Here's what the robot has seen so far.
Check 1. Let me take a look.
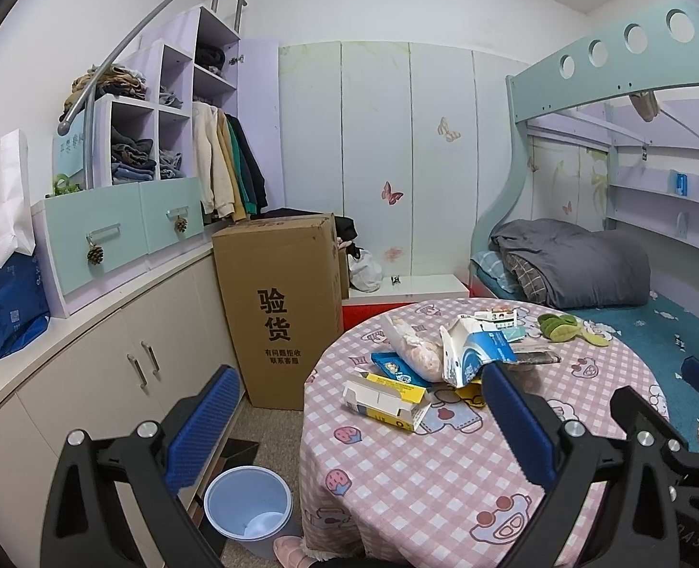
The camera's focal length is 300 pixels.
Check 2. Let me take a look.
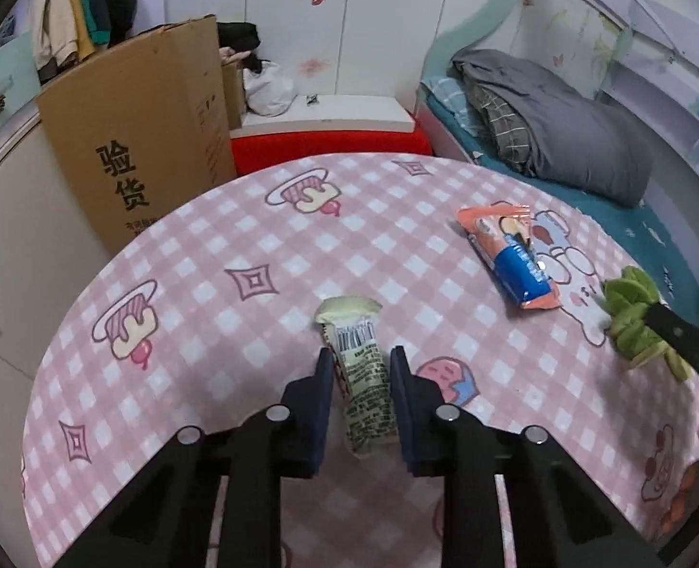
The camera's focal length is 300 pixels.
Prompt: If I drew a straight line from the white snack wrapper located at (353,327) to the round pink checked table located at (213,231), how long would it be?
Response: Approximately 109 millimeters

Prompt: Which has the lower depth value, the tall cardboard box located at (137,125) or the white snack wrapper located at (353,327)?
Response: The white snack wrapper

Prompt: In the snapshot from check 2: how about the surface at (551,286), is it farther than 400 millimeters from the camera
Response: No

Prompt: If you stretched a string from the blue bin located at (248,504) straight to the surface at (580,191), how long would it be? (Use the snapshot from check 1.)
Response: Approximately 2457 millimeters

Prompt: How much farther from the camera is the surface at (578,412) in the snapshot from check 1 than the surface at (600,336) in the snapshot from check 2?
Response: 119 millimeters

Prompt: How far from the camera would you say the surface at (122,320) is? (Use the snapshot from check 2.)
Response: Approximately 132 millimeters

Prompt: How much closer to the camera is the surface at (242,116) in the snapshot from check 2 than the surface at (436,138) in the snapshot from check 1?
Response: 599 millimeters

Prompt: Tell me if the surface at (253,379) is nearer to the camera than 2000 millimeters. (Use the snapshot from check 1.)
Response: Yes

